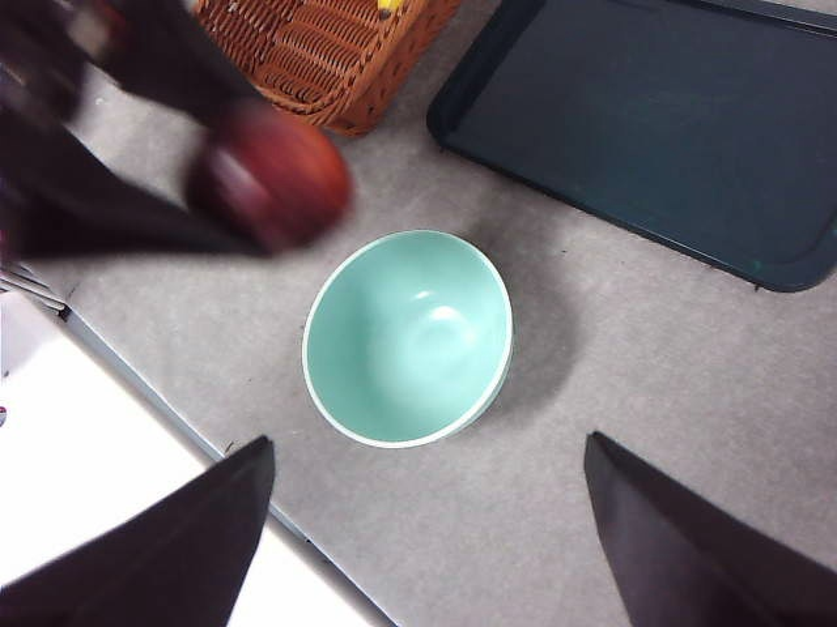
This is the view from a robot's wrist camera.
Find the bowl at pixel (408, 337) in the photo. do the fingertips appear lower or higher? In the photo, the fingertips appear lower than the bowl at pixel (408, 337).
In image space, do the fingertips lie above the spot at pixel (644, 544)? Yes.
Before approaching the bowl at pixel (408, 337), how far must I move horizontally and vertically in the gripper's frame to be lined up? Shift 1.3 centimeters to the left and 7.7 centimeters down.
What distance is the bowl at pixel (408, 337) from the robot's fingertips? It's 24.7 centimeters.
